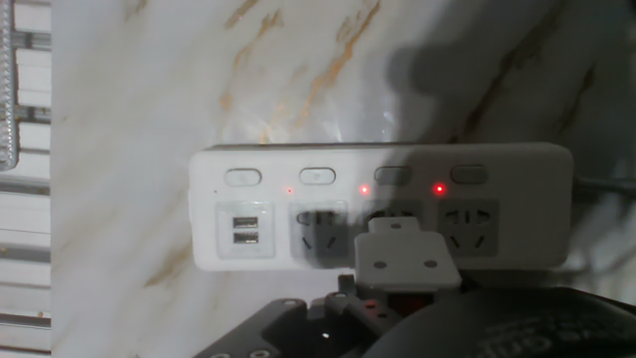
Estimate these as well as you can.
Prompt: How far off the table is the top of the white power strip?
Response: About 3.3 cm.

